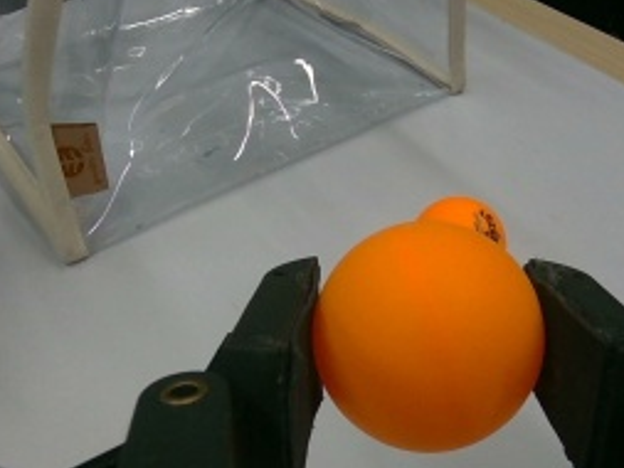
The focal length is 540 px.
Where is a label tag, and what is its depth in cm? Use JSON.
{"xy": [77, 136], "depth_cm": 22.2}
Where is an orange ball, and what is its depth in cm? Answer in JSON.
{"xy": [462, 210], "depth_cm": 21.2}
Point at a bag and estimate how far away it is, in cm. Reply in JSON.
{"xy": [149, 87], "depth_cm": 33.6}
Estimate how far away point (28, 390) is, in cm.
19.5
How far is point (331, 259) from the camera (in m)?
0.24
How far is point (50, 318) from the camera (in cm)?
21.6
